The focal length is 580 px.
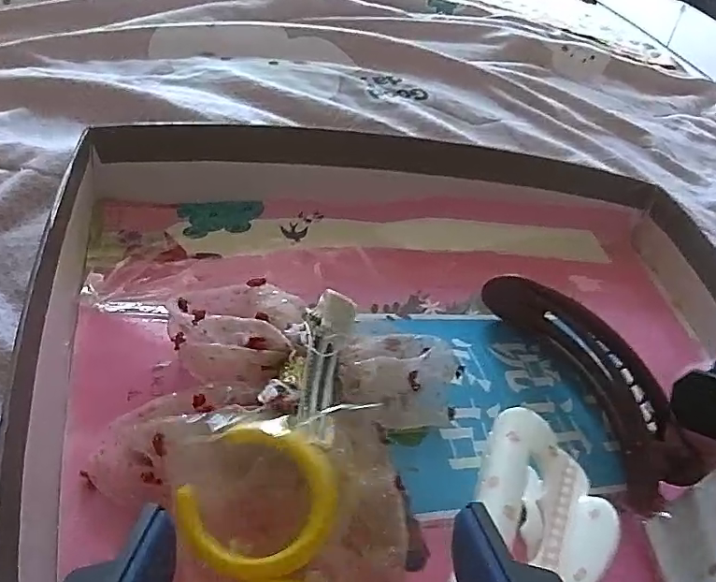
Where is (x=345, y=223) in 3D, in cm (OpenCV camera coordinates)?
(-0.5, -3.0, 25.5)

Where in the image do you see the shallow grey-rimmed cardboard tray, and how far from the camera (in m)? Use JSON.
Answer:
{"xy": [35, 343], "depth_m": 0.138}

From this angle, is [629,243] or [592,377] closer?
[592,377]

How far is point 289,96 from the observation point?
345 millimetres

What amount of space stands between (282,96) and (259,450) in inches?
10.61

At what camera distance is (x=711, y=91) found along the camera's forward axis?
0.69 metres

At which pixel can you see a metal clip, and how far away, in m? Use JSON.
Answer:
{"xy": [322, 365], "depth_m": 0.153}

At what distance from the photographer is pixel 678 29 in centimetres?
156.9

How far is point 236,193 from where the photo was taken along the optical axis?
0.25 meters

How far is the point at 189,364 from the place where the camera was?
15.3 cm

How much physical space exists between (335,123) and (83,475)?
9.92 inches

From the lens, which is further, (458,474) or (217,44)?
(217,44)

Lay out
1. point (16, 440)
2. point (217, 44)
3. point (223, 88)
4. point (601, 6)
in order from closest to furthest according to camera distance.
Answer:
point (16, 440), point (223, 88), point (217, 44), point (601, 6)

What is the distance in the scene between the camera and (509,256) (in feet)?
0.88

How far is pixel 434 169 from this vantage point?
26.9cm

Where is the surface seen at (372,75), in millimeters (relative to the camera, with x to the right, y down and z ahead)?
(12, -156, 397)

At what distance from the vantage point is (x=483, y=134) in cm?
37.6

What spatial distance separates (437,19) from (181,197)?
42.4 cm

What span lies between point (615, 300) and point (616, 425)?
0.321 feet

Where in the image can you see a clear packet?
[259, 559]
